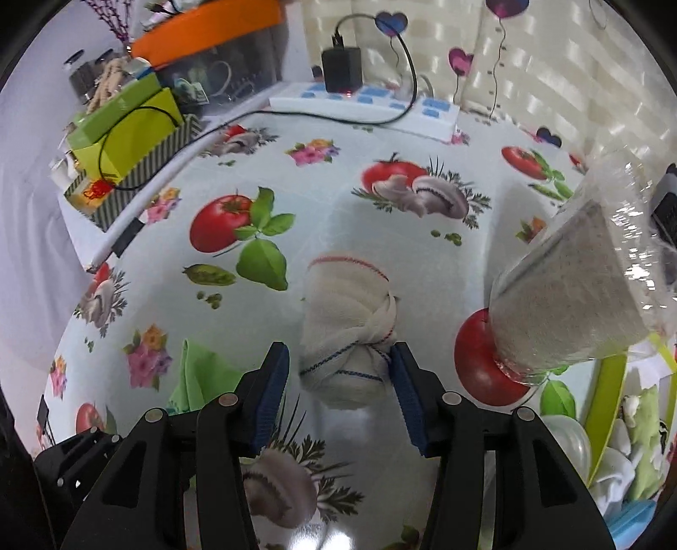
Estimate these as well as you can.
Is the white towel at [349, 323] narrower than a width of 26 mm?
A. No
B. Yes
A
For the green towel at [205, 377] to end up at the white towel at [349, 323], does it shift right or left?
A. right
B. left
A
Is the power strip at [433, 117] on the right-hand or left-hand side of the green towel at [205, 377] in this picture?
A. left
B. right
B
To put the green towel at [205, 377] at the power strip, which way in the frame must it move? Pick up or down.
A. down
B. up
B
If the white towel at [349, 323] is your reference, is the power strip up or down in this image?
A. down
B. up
B
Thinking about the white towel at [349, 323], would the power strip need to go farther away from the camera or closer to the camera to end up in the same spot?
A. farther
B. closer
B
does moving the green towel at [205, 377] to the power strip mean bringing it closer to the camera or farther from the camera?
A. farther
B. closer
A
